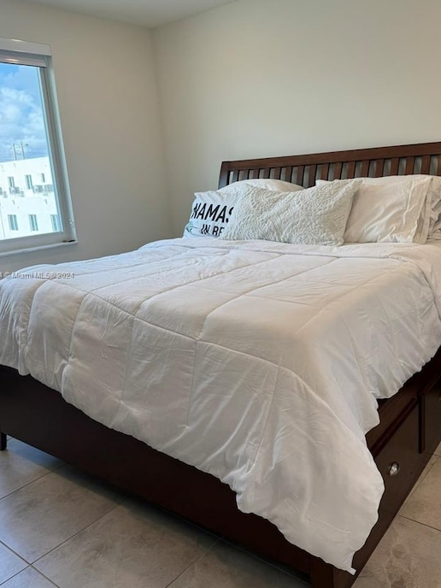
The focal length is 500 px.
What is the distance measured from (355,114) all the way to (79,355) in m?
2.26

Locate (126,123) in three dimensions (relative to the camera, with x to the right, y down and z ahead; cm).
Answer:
(-74, -135, 389)

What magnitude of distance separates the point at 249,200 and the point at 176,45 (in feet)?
5.73

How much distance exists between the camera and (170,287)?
6.20 ft

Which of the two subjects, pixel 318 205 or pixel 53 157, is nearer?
pixel 318 205

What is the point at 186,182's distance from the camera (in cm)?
415

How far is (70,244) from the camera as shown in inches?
143

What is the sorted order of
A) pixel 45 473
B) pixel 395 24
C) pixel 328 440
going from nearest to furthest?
1. pixel 328 440
2. pixel 45 473
3. pixel 395 24

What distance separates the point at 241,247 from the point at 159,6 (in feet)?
6.51

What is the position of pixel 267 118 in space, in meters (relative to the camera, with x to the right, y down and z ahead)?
(0.34, -1.25, 3.49)

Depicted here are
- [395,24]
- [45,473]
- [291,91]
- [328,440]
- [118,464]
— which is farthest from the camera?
[291,91]

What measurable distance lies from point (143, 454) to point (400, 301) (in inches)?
42.1

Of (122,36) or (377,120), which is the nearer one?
(377,120)

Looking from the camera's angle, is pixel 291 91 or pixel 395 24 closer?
pixel 395 24

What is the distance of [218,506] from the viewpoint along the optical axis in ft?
5.23

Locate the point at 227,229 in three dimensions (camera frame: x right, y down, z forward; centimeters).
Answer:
(4, -39, 300)

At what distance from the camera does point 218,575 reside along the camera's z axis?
1604mm

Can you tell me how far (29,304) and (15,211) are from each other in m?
1.55

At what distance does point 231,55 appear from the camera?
3.57 meters

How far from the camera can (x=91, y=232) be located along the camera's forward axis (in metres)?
3.75

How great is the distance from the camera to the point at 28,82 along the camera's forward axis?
11.2ft

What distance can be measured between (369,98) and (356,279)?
169 cm

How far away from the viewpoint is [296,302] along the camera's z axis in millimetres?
1581
